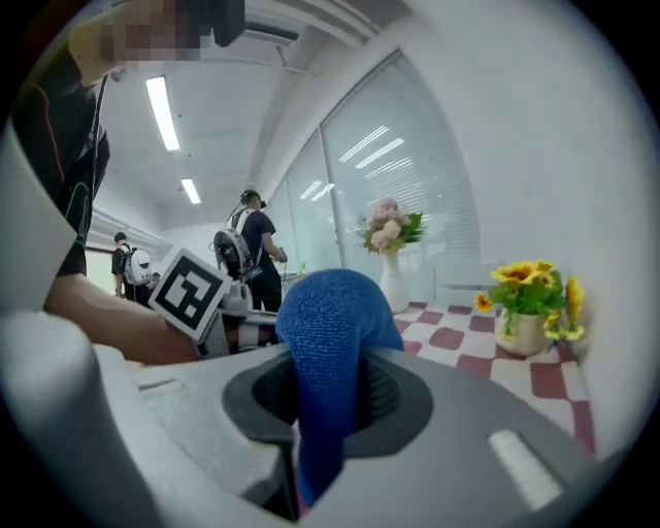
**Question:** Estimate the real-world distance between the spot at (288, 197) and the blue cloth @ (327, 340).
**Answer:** 2491 millimetres

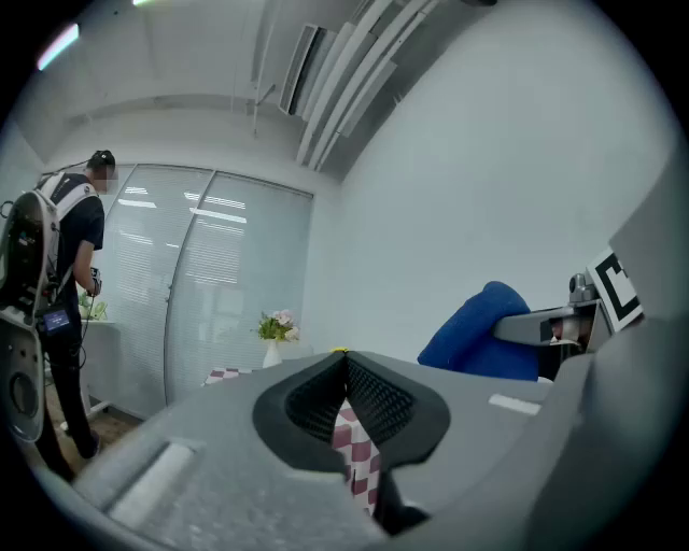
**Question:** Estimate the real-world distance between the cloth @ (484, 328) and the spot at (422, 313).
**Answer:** 501 millimetres

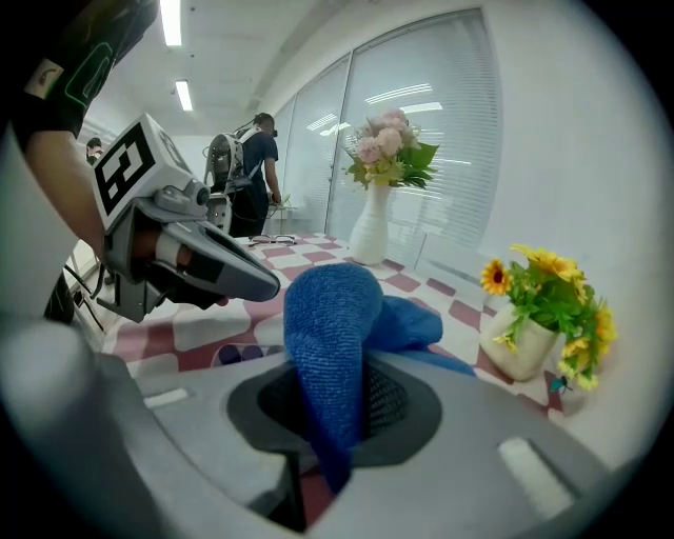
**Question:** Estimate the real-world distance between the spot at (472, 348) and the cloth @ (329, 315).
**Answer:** 226 millimetres

